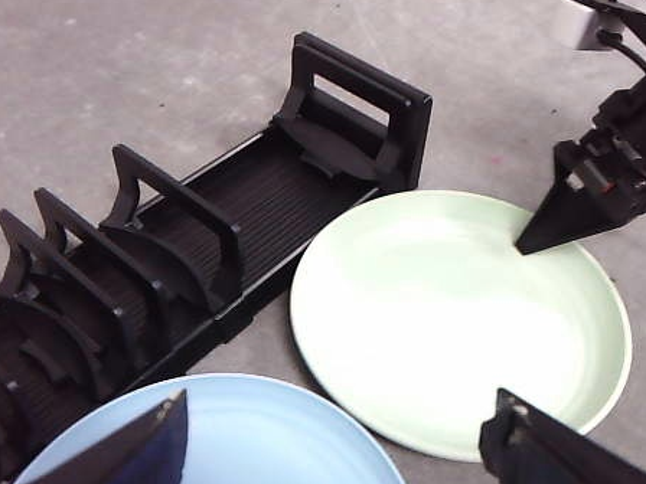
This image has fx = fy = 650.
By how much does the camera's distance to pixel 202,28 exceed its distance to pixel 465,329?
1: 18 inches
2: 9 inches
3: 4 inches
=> 2
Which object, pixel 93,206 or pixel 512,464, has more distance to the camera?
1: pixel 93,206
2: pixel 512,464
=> 1
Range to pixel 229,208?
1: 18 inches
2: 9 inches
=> 1
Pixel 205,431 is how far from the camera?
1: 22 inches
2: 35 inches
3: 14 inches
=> 3
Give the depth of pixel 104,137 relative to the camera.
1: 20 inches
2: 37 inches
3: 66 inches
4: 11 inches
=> 1
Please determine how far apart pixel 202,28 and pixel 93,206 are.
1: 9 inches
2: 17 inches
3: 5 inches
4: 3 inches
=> 1
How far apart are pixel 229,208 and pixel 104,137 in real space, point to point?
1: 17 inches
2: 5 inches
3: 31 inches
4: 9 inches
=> 2
